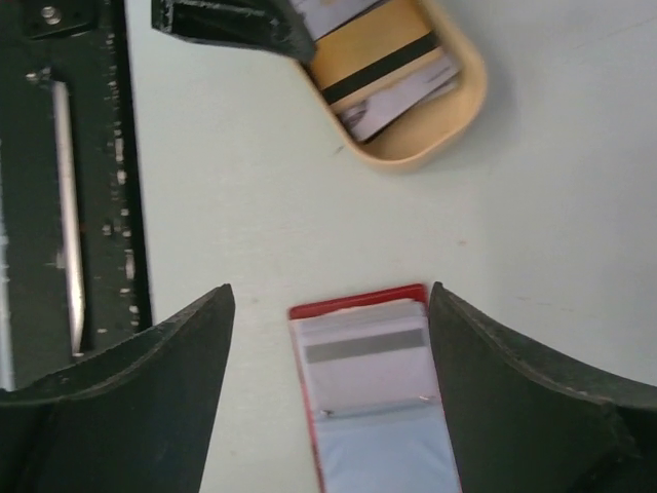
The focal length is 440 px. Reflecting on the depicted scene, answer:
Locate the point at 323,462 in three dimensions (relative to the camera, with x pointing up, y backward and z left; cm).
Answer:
(-15.5, -31.7, 0.3)

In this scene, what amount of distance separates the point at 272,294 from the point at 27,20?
0.331 meters

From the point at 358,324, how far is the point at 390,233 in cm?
7.1

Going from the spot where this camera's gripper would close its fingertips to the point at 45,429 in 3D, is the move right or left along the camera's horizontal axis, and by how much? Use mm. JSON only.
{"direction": "left", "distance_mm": 34}

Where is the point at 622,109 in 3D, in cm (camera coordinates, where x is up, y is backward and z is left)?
(9.7, -30.8, -20.9)

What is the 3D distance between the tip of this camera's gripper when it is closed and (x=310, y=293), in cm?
19.0

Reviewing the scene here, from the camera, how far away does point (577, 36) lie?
0.317 m

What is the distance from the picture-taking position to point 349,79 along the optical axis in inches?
12.36

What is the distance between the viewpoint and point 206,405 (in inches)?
4.63

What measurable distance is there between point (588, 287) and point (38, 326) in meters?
0.431

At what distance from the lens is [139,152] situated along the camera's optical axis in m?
0.374

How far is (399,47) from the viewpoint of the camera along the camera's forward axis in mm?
310

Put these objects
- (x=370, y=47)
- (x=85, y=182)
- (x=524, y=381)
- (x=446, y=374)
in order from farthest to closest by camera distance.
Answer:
(x=85, y=182) > (x=370, y=47) > (x=446, y=374) > (x=524, y=381)

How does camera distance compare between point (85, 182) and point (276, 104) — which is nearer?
point (276, 104)

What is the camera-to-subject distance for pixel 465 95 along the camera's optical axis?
316mm

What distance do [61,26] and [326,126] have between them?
0.839 ft

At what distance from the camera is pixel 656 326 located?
29.5 centimetres

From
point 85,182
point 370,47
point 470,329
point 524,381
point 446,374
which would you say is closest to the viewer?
point 524,381

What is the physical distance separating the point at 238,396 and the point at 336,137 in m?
0.215

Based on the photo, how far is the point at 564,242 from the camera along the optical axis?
0.309 meters

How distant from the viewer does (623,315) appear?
299mm

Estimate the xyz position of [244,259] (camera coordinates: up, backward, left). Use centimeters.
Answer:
(-1.0, -34.9, 6.6)

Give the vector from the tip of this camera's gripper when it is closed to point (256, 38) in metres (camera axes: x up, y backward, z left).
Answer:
(0.130, -0.091, 0.040)

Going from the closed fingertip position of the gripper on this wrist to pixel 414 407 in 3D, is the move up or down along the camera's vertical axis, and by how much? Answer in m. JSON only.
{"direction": "down", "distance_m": 0.095}

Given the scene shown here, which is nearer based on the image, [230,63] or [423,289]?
[423,289]

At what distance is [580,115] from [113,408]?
34.6cm

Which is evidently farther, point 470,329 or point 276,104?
point 276,104
